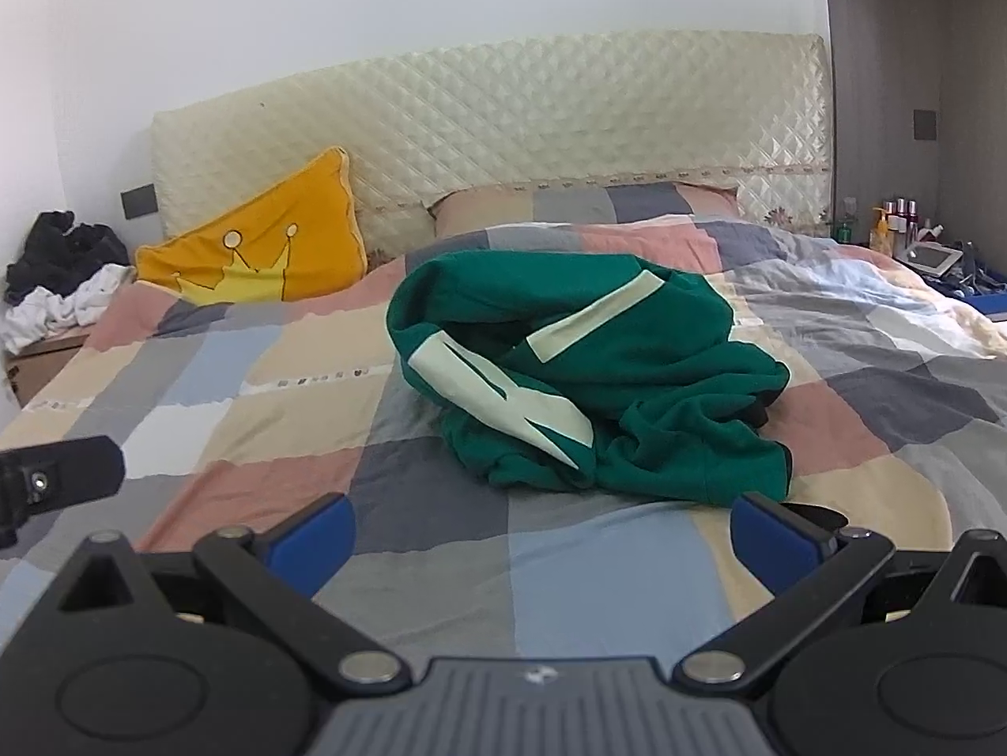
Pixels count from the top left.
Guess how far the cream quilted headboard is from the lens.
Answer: Roughly 1.286 meters.
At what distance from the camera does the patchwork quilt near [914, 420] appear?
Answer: Roughly 0.570 meters.
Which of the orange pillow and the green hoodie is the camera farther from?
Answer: The orange pillow.
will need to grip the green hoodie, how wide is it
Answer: Roughly 0.384 meters.
